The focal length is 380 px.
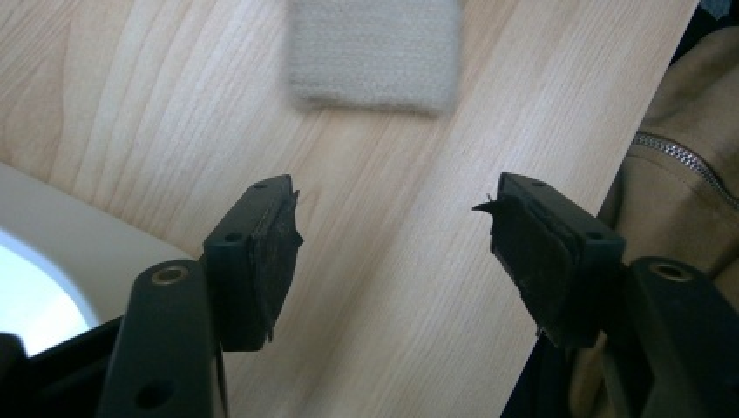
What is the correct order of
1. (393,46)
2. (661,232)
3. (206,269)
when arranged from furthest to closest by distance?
(661,232) > (393,46) > (206,269)

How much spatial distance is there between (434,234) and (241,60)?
0.121 meters

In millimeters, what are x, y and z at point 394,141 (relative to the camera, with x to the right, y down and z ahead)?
(12, -32, 179)

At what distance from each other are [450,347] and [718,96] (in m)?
0.198

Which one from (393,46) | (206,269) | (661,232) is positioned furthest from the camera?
(661,232)

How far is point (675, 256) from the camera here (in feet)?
0.658

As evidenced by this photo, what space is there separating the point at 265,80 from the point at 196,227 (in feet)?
0.244

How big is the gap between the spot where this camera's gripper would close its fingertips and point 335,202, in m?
0.070

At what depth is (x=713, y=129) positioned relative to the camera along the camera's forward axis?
19.9 cm

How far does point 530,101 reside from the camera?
0.185m

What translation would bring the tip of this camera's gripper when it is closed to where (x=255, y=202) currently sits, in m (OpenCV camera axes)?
(-0.032, 0.003, -0.017)

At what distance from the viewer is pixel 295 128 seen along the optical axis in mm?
175

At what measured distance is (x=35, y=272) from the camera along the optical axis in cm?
16.0

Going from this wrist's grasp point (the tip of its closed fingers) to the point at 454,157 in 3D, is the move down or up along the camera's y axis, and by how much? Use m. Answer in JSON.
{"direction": "up", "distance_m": 0.020}

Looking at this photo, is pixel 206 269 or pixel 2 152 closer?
pixel 206 269

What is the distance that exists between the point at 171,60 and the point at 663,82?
0.267m

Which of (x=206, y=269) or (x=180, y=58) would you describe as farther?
(x=180, y=58)

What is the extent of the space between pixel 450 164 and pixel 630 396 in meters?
0.127

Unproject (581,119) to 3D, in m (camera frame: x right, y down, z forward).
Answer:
(0.105, -0.045, 0.186)

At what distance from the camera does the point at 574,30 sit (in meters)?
0.188

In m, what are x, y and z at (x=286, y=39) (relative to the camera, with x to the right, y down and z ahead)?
(-0.039, -0.080, 0.177)

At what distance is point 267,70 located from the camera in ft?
0.577

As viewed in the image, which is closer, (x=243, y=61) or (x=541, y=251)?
(x=541, y=251)

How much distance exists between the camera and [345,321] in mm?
173

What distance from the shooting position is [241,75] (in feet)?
0.573

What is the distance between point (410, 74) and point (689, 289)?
130 mm

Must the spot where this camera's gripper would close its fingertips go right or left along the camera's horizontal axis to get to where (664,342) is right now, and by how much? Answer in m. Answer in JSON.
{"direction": "right", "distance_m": 0.039}
